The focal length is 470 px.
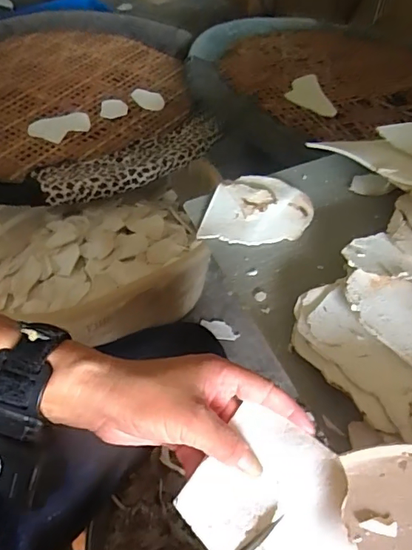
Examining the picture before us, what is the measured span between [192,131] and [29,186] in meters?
0.387

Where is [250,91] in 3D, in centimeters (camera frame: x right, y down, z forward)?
(11.9, -48.5, 120.4)

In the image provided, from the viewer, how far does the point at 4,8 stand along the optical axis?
210.8cm

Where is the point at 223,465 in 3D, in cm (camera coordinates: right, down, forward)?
(1.2, 12.1, 30.4)

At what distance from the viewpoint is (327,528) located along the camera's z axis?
11.18 inches

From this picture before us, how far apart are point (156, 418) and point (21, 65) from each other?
139.7 cm

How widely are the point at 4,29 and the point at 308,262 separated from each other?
59.31 inches

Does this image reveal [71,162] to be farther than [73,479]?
Yes

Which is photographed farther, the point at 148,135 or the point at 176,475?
the point at 148,135

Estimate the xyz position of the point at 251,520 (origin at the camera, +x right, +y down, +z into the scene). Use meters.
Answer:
(0.028, 0.149, 0.291)

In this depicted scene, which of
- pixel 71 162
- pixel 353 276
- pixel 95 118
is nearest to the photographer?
pixel 353 276

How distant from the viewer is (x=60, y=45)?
4.747ft

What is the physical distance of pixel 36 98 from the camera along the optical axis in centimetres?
125.5

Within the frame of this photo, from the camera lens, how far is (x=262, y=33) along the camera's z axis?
4.888ft

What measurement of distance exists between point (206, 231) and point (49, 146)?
2.336 feet

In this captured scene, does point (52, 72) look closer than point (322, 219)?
No

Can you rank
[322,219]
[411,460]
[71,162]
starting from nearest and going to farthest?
1. [411,460]
2. [322,219]
3. [71,162]

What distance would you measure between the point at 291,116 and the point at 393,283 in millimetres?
785

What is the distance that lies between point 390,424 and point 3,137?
1093 millimetres

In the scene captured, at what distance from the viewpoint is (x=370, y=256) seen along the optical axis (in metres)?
0.475

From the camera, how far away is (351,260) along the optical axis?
469mm

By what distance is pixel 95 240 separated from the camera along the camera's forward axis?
985 mm

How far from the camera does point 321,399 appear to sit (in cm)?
42.0
